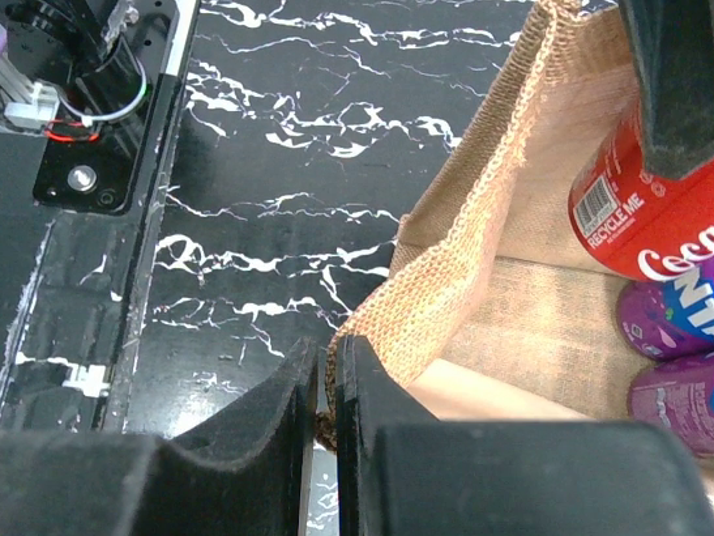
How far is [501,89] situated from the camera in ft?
0.622

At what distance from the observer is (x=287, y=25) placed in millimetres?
446

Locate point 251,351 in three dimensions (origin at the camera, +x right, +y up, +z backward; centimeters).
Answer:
(-7.4, -5.8, -36.0)

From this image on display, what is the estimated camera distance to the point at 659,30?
0.140m

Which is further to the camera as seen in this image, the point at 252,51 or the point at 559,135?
the point at 252,51

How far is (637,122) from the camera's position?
181 mm

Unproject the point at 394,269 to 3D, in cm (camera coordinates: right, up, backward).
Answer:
(2.8, -0.2, -37.5)

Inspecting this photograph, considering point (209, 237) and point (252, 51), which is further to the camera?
point (252, 51)

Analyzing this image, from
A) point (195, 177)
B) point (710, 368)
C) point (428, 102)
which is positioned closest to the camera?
point (710, 368)

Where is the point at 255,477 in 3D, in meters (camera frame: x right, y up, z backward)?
(-0.010, -0.020, -0.049)

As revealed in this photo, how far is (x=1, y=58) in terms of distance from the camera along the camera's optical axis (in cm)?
41.7

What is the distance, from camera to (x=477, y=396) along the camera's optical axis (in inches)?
13.87

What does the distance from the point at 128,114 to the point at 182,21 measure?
0.341ft

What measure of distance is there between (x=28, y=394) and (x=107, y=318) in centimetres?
7.0

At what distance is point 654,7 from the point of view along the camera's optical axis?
0.137 m

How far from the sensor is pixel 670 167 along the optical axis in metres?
0.159

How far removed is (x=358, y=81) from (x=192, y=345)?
251 mm

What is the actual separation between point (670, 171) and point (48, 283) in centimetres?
38.1

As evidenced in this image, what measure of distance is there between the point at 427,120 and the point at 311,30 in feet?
0.422

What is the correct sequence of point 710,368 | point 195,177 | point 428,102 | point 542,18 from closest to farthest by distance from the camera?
point 542,18, point 710,368, point 195,177, point 428,102

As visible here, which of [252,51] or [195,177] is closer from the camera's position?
[195,177]

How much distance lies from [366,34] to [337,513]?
381 millimetres

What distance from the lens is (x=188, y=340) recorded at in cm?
35.9
